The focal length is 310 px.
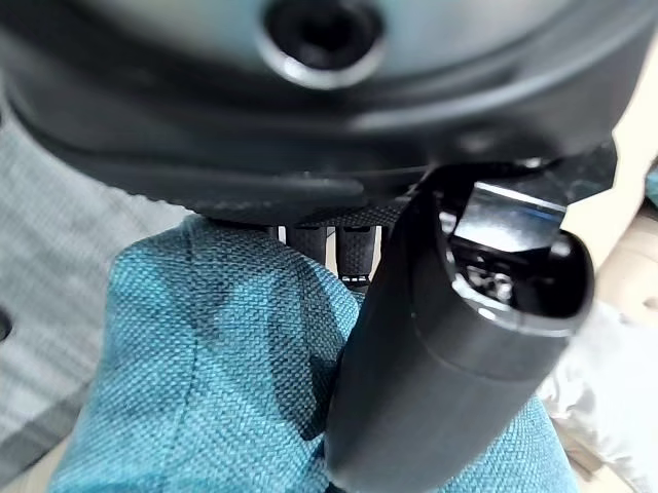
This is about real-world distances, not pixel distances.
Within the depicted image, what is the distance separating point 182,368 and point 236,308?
0.02 meters

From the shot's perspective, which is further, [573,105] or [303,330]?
[303,330]

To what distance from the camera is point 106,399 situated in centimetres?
6.6

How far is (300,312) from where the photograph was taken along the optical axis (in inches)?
2.98

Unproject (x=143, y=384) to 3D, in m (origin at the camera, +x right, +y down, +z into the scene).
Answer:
(-0.042, 0.026, 0.065)

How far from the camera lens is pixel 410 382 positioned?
5.9 cm

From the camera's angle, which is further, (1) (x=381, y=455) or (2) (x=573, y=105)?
(1) (x=381, y=455)

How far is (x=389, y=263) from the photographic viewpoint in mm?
65

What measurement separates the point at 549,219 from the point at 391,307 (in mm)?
34

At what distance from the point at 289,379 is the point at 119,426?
0.114ft

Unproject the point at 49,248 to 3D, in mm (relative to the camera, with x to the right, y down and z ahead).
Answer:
(-514, -18, 541)

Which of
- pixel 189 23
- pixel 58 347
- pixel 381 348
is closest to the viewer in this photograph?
pixel 189 23

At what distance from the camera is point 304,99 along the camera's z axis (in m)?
0.04

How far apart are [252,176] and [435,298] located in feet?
0.13

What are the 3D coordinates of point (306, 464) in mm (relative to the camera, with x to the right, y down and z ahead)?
(-9, 47, 71)

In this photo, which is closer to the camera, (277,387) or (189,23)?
(189,23)

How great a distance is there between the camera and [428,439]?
0.06 m

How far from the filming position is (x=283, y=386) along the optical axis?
0.229 ft

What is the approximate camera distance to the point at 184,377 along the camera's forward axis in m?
0.07

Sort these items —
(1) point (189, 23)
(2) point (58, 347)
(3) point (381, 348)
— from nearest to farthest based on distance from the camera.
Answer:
(1) point (189, 23) → (3) point (381, 348) → (2) point (58, 347)

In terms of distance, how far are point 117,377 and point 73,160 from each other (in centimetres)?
4.5

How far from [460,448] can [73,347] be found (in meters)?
0.77

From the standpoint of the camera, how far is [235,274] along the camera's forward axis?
0.07m
